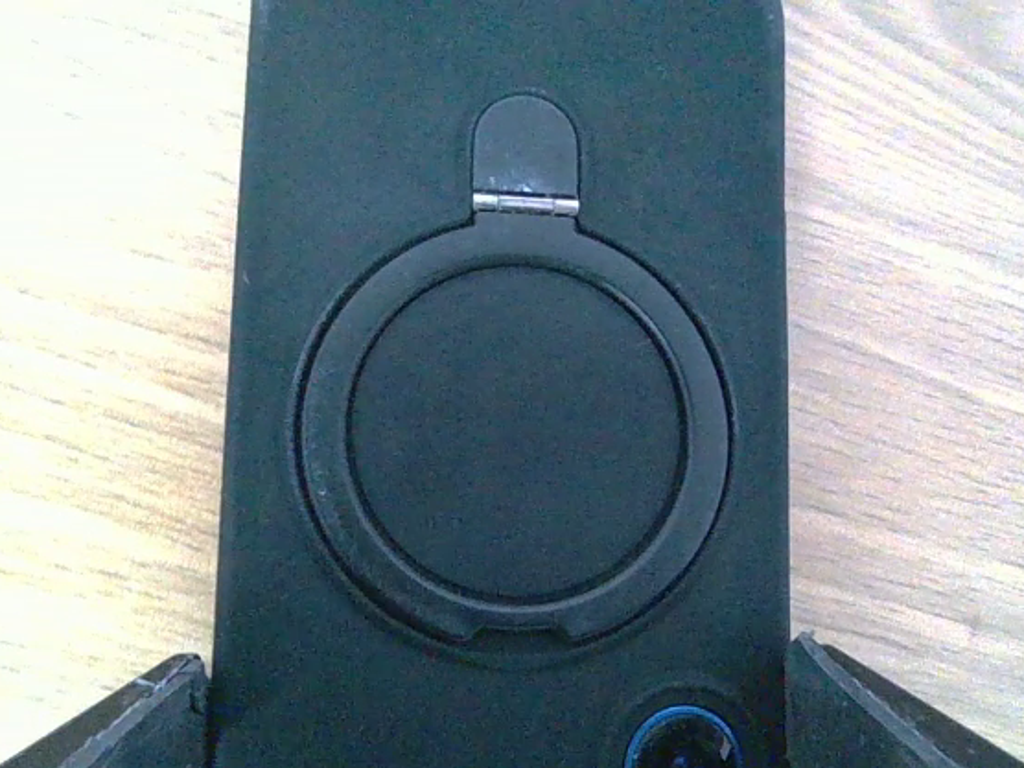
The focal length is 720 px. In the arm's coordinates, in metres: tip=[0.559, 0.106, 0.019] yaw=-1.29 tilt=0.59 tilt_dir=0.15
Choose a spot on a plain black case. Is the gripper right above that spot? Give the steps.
Plain black case: pixel (382, 754)
Where the gripper would land: (502, 692)
Gap right in the picture ≈ -0.015 m
Gap up in the picture ≈ -0.004 m
Picture right, in the arm's axes = (cos(yaw), sin(yaw)) = (cos(-1.29), sin(-1.29)) = (0.277, -0.961)
Picture up, in the arm's axes = (-sin(yaw), cos(yaw)) = (0.961, 0.277)
Move = gap right × picture right + gap up × picture up = -0.015 × (0.277, -0.961) + (-0.004) × (0.961, 0.277) = (-0.008, 0.013) m
Target = tip + move = (0.559, 0.106) + (-0.008, 0.013) = (0.551, 0.119) m
Length of the move = √((-0.008)² + 0.013²) = 0.015 m
Lined up (within 0.02 m)? 0.015 < 0.02, so yes
